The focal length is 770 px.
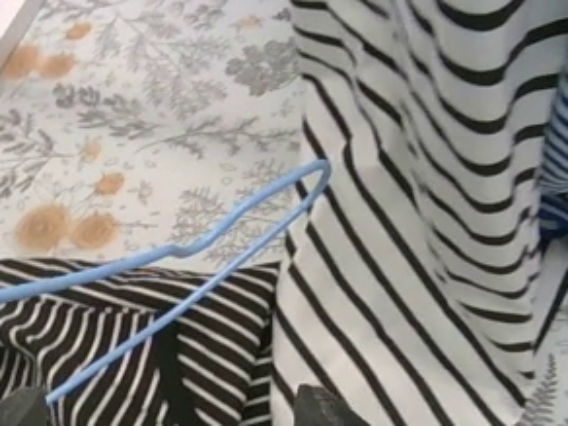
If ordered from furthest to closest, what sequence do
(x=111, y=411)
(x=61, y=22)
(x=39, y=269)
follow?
1. (x=61, y=22)
2. (x=39, y=269)
3. (x=111, y=411)

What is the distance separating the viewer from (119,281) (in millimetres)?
421

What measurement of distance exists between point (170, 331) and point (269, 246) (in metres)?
0.098

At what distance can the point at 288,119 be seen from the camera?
0.521 m

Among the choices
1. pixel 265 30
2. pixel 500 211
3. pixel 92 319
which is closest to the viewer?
pixel 500 211

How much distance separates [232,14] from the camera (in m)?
0.595

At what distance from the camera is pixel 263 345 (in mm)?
395

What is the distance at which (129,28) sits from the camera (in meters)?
0.612

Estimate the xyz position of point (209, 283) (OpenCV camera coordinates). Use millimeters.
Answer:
(-41, 38, 411)

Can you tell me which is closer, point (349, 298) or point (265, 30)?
point (349, 298)

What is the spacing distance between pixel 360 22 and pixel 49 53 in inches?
12.17

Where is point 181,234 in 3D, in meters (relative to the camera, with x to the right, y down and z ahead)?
(-0.065, 0.014, 0.481)

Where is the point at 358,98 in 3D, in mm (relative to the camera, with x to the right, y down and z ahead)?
(39, -61, 431)

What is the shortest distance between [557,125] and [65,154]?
1.219 ft

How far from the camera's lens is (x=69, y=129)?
1.834 feet

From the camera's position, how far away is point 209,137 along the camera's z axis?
1.725 ft

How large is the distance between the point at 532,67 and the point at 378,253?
0.584 feet

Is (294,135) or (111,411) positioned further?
(294,135)

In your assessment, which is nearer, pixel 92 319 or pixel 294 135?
pixel 92 319

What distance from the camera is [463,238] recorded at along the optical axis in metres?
0.293

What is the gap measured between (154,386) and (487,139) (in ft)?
0.698

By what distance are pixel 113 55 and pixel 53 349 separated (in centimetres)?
28.5

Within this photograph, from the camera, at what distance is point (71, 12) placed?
2.103ft
